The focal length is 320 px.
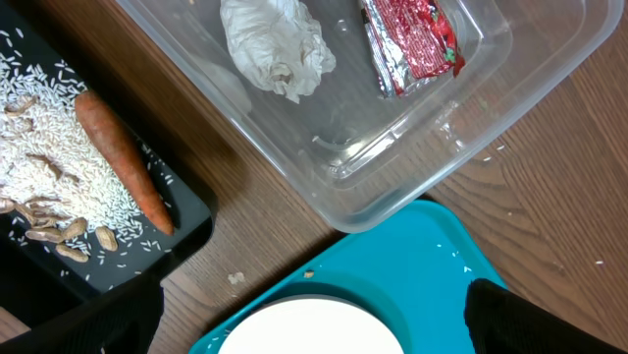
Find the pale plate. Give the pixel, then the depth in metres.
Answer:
(309, 332), 0.304 metres

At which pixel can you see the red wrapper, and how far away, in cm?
(412,40), 21.8 cm

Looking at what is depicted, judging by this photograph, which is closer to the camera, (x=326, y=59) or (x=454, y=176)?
(x=326, y=59)

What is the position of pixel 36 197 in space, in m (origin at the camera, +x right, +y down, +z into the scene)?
(-0.230, 0.015, 0.260)

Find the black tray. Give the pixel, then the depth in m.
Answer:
(187,210), 0.279 m

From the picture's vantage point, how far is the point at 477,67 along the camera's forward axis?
25.3 centimetres

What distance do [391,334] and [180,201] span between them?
0.750ft

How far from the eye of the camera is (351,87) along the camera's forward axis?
0.835ft

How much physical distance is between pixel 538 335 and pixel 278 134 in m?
0.218

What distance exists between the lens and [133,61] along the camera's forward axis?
249mm

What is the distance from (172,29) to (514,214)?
1.085 ft

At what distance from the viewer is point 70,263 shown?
0.288 m

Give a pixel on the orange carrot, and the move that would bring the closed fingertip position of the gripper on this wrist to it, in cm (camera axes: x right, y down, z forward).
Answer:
(123, 162), offset (-14.7, -4.6, 14.8)

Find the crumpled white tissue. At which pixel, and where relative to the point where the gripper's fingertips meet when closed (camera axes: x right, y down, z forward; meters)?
(276, 44), offset (-0.025, -0.122, 0.114)

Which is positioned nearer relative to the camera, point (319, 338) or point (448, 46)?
point (448, 46)

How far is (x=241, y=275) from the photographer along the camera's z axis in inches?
11.88

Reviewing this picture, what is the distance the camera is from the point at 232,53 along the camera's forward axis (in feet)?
0.718

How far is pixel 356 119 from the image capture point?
0.262 meters

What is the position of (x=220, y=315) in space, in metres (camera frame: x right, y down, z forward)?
(-0.094, 0.134, 0.312)

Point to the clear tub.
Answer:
(491, 93)

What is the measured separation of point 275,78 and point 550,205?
0.274m

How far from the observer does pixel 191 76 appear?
0.502 feet
